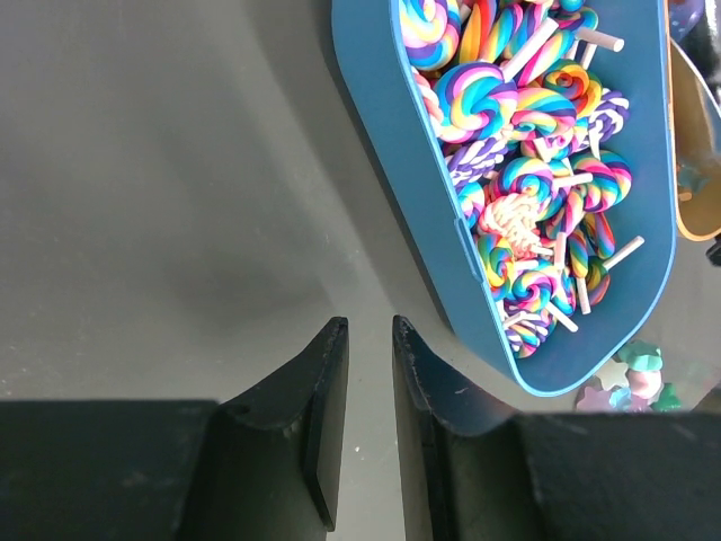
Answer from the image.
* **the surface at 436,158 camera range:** 0.120 m
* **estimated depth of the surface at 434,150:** 0.118 m
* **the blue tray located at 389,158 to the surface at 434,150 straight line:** 0.027 m
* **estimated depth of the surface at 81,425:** 0.033 m
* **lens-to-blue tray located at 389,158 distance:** 0.143 m
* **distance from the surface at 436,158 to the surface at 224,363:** 0.100 m
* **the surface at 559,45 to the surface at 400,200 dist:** 0.070 m
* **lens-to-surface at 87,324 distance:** 0.129 m
